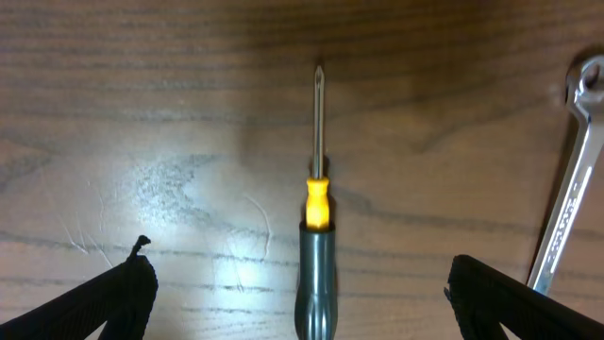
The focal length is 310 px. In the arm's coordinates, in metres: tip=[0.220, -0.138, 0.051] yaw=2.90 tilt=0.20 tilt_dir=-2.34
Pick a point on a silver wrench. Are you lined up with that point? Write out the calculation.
Silver wrench: at (569, 203)
Spot straight below the gripper: (287, 204)
Gap right in the image ≈ 0.145 m
Gap up in the image ≈ 0.001 m
Image right, in the arm's axes = (cos(yaw), sin(yaw)) = (cos(2.90), sin(2.90)) = (-0.971, 0.239)
Image up, in the arm's axes = (-sin(yaw), cos(yaw)) = (-0.239, -0.971)
Move = gap right × image right + gap up × image up = 0.145 × (-0.971, 0.239) + 0.001 × (-0.239, -0.971) = (-0.141, 0.034) m
Goal = tip + move = (0.220, -0.138) + (-0.141, 0.034) = (0.079, -0.104) m
Distance to move = √((-0.141)² + 0.034²) = 0.145 m
Lined up (within 0.02 m)? 0.145 ≥ 0.02, so no
